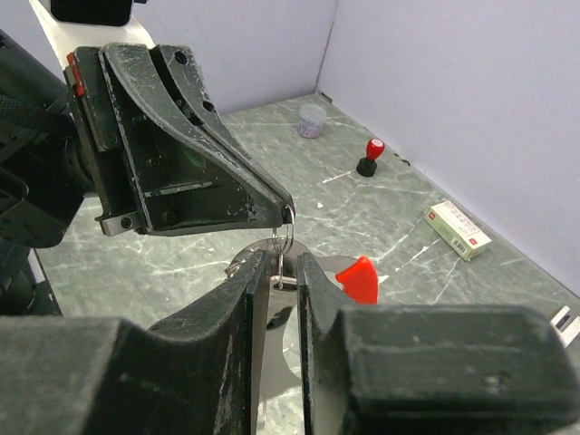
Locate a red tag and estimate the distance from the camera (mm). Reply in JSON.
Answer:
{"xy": [360, 277], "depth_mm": 191}

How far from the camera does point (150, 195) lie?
7.46 inches

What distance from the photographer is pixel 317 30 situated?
852mm

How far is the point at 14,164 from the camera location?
9.34 inches

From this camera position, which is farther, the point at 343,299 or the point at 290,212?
the point at 290,212

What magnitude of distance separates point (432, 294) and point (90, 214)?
56.4 cm

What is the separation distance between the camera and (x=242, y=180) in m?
0.168

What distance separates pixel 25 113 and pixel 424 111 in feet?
2.393

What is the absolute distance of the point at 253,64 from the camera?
0.799 meters

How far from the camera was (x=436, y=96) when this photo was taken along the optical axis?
73.1cm

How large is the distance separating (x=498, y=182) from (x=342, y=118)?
390mm

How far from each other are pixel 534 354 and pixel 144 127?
0.639ft

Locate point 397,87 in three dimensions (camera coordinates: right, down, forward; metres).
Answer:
(0.225, -0.285, 0.795)

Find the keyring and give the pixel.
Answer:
[289, 228]

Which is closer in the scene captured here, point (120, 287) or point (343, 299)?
point (343, 299)

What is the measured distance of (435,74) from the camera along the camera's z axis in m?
0.716

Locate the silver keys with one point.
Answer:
[285, 284]

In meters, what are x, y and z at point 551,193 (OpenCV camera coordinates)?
(0.455, -0.038, 0.630)

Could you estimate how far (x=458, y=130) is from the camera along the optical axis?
723mm

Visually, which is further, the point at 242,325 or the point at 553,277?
the point at 553,277
